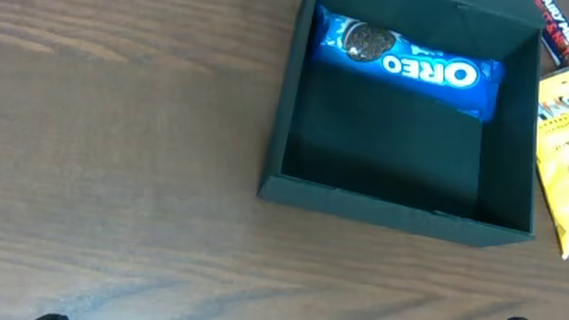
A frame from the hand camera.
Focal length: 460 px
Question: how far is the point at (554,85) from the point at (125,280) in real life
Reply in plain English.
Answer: Somewhere around 42.2 centimetres.

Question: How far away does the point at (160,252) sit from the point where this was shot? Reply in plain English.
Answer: About 35.5 centimetres.

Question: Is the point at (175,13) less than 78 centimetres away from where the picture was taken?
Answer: Yes

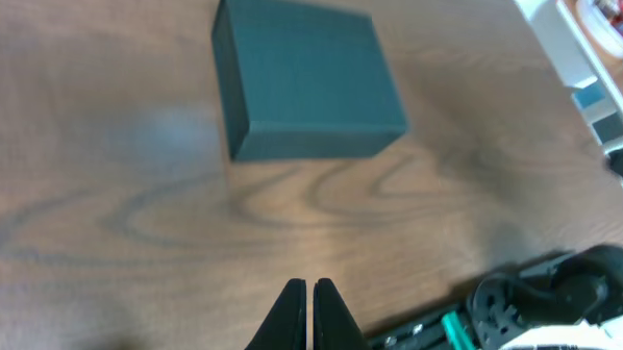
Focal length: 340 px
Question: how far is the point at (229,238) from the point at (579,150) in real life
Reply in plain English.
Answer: Somewhere around 79.9 centimetres.

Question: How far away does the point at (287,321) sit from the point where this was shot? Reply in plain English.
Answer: About 6.8 centimetres.

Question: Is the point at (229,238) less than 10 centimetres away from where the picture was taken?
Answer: No

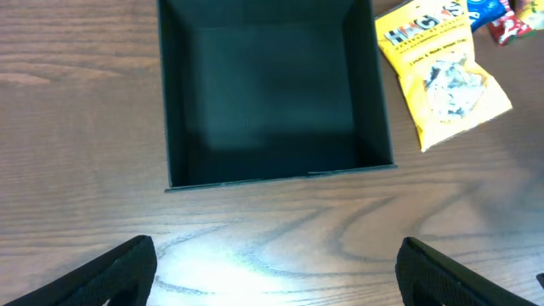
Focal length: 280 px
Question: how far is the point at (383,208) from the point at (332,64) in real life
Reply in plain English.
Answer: Somewhere around 17.8 centimetres.

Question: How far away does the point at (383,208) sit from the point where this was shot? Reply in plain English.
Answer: About 31.7 centimetres.

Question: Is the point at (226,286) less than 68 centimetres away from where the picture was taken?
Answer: Yes

